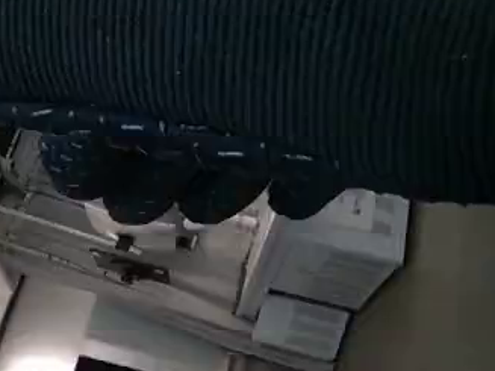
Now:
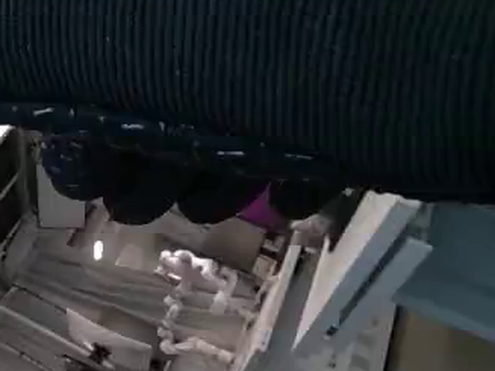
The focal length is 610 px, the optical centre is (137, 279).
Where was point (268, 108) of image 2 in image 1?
on the gripper
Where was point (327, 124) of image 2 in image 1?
on the gripper
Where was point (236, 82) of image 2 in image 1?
on the gripper
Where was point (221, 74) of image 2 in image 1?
on the gripper
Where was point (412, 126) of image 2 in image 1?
on the gripper
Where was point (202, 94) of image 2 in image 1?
on the gripper
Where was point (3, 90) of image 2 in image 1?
on the gripper
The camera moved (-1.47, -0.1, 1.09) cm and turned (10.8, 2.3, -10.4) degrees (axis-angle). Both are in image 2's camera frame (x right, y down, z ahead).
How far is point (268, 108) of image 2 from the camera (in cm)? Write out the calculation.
Match in image 1: it moves with the camera, so can't triangulate
Depth ≈ 7.0 cm
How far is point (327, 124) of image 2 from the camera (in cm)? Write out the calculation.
Match in image 1: it moves with the camera, so can't triangulate
Depth ≈ 6.8 cm
